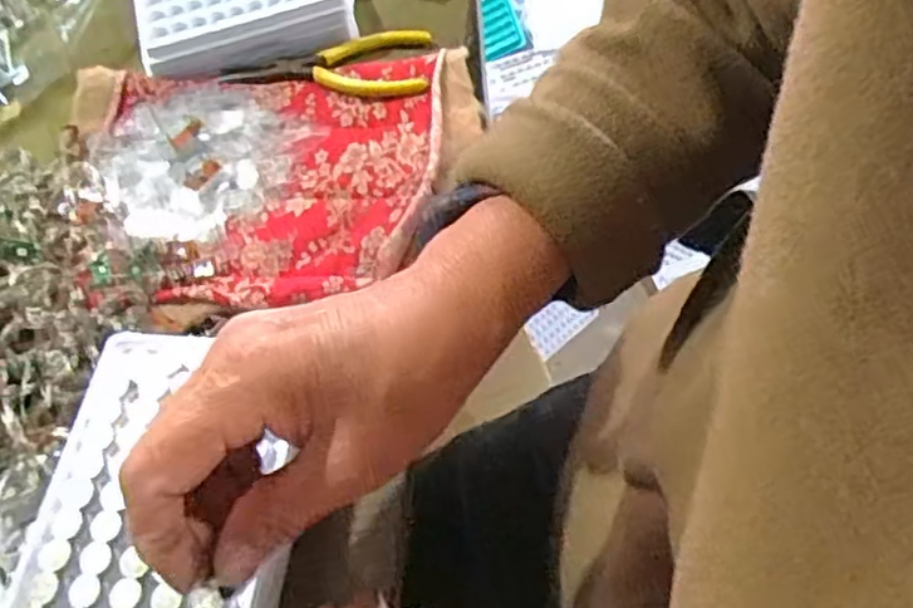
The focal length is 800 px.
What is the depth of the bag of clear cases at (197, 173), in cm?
43.8
